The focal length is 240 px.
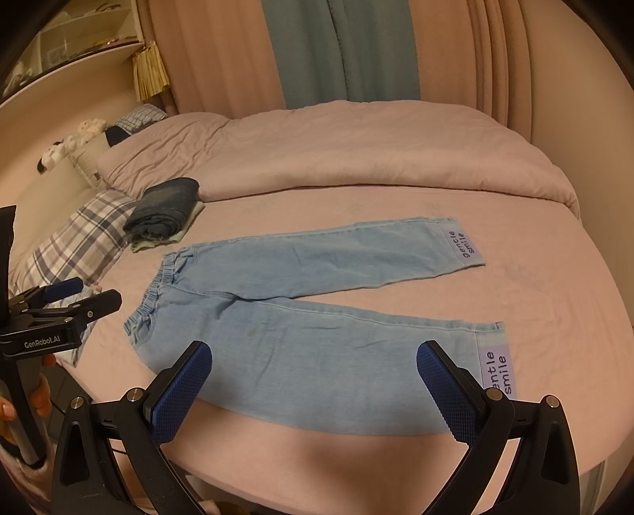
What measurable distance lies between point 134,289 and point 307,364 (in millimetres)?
491

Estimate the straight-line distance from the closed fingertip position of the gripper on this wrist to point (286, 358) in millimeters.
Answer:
213

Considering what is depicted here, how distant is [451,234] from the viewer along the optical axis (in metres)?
0.425

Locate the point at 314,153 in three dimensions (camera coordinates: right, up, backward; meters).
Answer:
(-0.008, 0.315, -0.623)

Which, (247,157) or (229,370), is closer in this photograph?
(229,370)

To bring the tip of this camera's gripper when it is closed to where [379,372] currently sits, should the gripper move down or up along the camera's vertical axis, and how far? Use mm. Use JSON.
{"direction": "down", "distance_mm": 95}

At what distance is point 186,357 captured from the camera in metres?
0.091

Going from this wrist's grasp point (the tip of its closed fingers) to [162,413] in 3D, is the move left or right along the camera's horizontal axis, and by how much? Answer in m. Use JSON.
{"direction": "left", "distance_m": 0.055}

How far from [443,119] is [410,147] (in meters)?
0.414

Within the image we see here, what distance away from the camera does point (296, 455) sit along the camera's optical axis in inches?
8.78

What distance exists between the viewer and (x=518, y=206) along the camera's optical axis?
1.484 feet

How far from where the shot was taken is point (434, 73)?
2.821 feet

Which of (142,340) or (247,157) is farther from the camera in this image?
(247,157)

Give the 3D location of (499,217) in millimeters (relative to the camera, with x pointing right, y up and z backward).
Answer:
(420, 117, -440)

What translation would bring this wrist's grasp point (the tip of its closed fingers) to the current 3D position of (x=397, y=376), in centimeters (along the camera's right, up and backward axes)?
(10.0, -9.8, -14.4)

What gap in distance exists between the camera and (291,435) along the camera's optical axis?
0.243 metres

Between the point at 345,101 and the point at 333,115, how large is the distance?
6.55 inches

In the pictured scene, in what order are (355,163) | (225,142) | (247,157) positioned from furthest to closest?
(225,142), (247,157), (355,163)

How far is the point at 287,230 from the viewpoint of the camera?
1.741 ft

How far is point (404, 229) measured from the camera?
17.96 inches

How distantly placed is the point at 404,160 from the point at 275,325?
491 millimetres

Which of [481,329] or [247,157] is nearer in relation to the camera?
[481,329]

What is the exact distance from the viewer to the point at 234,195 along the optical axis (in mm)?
692

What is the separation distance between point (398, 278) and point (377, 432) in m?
0.237

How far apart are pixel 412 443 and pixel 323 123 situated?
101.9 cm

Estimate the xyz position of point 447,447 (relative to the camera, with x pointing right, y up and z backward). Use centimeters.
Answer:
(14.9, -20.5, -19.2)

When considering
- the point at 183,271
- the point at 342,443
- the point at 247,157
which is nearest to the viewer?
the point at 342,443
